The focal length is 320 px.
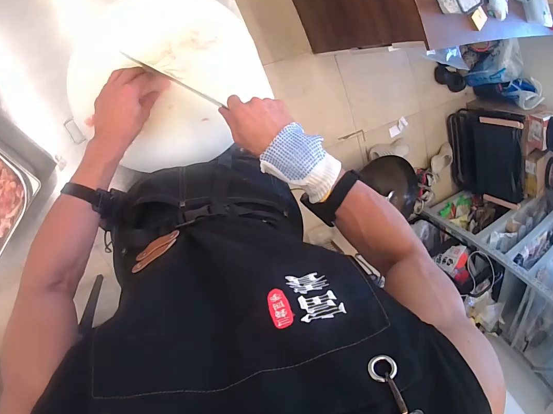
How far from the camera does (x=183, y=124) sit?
574 millimetres

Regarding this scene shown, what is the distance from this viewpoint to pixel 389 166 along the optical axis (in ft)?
5.49

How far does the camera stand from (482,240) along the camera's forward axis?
5.002 feet

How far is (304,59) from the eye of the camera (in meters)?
1.45

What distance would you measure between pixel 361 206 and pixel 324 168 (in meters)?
0.08

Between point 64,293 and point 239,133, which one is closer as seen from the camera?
point 64,293

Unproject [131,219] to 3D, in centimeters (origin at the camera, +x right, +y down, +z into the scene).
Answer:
(-21.7, 1.7, 44.3)

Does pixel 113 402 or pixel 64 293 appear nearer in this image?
pixel 113 402

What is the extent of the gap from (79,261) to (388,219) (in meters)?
0.44

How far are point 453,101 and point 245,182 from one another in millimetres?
1786

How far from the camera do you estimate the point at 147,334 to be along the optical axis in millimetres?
231

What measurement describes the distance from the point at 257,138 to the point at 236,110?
2.11 inches

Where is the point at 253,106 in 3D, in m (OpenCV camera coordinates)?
(-0.029, -0.148, 0.454)

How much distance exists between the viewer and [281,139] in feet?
1.50

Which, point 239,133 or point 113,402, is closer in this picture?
point 113,402

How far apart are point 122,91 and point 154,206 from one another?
0.19 meters

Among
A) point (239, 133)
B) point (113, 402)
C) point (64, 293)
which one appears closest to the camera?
point (113, 402)

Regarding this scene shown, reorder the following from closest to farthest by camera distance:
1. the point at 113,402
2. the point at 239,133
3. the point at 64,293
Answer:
the point at 113,402 → the point at 64,293 → the point at 239,133

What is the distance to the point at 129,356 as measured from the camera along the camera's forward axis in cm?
20.6

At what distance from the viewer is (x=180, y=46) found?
1.671 ft

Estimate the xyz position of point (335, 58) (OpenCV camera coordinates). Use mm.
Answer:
(312, -713, 1413)

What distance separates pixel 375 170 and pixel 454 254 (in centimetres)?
61.3

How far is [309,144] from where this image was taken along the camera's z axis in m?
0.46
